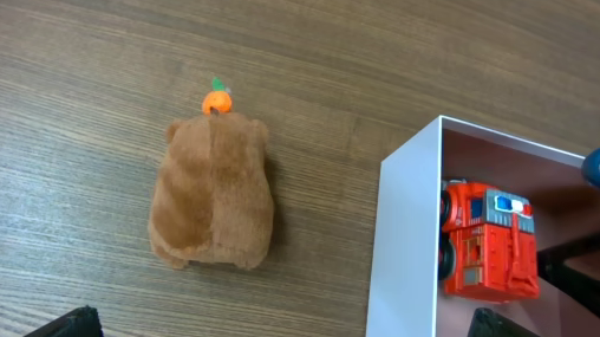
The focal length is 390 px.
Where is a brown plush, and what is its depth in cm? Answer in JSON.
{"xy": [210, 215], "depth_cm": 21.9}
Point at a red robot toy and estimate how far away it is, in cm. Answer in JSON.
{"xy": [489, 256], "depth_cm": 25.7}
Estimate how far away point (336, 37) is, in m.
0.385
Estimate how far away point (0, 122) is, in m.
0.287
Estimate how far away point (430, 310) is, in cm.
22.3
